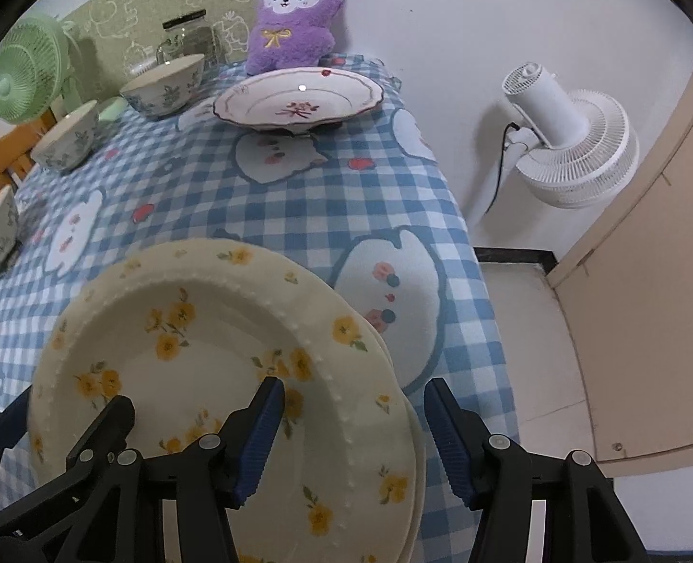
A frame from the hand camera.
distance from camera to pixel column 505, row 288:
106 centimetres
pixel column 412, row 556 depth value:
10 centimetres
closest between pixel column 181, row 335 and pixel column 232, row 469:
pixel column 232, row 469
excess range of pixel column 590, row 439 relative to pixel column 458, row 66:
28 centimetres
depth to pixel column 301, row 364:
12 centimetres
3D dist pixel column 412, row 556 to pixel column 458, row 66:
71 centimetres
